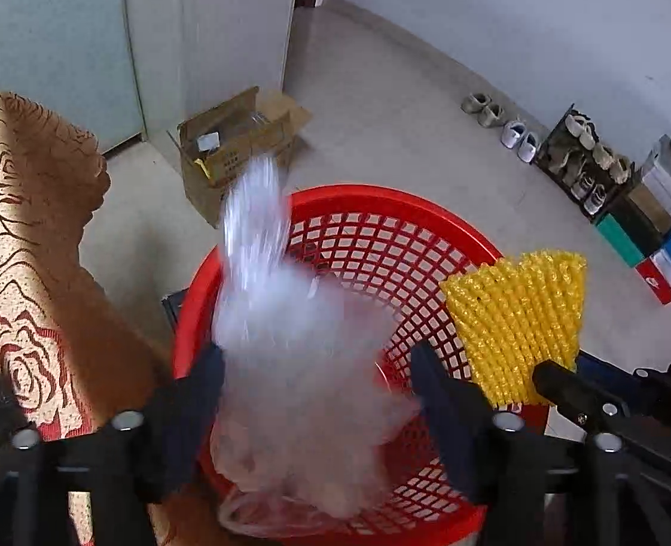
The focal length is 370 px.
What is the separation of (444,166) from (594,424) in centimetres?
125.8

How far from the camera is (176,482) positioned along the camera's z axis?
0.068 meters

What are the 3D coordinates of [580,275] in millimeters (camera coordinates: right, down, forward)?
(106, 2, 134)

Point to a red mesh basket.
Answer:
(375, 226)

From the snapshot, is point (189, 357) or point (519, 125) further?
point (519, 125)

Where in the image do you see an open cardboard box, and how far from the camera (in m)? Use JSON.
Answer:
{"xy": [238, 142], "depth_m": 0.777}

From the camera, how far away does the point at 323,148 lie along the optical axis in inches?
45.74

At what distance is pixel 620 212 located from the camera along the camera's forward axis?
1.197 metres

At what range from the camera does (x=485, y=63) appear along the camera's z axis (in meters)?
1.467

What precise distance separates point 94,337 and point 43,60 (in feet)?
2.714

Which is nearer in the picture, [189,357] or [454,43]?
[189,357]

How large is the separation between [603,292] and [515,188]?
54.4 centimetres

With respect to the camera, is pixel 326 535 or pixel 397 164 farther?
pixel 397 164

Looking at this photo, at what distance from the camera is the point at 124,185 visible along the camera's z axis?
94.6 cm

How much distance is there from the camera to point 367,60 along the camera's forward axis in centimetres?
151.4

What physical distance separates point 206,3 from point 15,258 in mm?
669

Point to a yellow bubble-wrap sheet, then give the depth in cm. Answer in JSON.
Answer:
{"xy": [519, 316], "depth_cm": 15.1}

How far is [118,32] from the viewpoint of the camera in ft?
2.147

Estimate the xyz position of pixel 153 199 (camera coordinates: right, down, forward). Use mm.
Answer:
(-517, -206, 945)

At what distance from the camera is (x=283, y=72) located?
90.1 centimetres

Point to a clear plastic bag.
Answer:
[292, 340]
